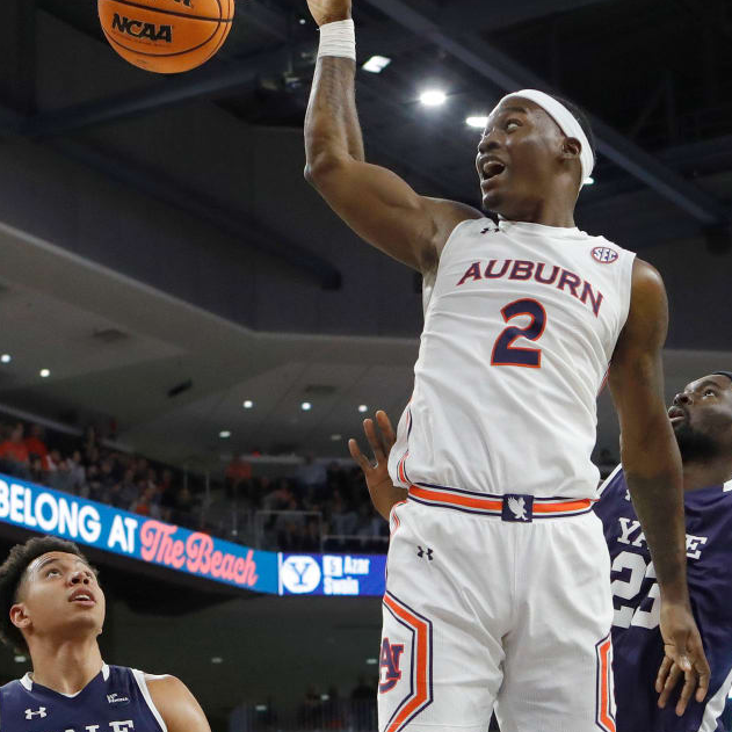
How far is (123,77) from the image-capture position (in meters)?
24.4

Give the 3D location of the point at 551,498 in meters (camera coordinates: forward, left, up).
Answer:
(3.94, -0.40, -0.29)

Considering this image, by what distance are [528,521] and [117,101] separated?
18.4 metres

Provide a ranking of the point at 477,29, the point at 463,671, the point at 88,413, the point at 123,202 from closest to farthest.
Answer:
the point at 463,671, the point at 477,29, the point at 123,202, the point at 88,413

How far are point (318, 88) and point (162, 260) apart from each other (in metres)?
20.3

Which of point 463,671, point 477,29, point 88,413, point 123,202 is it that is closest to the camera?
point 463,671

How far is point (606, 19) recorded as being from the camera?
76.9 ft

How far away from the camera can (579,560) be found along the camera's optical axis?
12.9 feet

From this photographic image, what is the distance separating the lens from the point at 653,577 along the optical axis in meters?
4.60

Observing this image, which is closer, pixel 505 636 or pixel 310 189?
pixel 505 636

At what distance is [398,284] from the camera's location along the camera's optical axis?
26674 millimetres

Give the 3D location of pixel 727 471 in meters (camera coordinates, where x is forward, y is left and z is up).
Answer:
(4.96, -0.99, -0.29)

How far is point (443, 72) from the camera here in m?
21.7

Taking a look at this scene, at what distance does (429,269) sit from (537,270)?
11.5 inches

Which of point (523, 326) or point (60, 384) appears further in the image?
point (60, 384)

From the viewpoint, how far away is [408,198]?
4.19 meters

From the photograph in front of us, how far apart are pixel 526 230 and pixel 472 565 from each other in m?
0.83

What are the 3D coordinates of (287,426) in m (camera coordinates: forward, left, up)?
(29.92, 1.28, -0.98)

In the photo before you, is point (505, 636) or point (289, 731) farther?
point (289, 731)

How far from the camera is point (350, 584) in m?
26.4

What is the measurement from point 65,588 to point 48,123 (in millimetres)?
18171

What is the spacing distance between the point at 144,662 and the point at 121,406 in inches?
181

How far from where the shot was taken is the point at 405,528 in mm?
3935
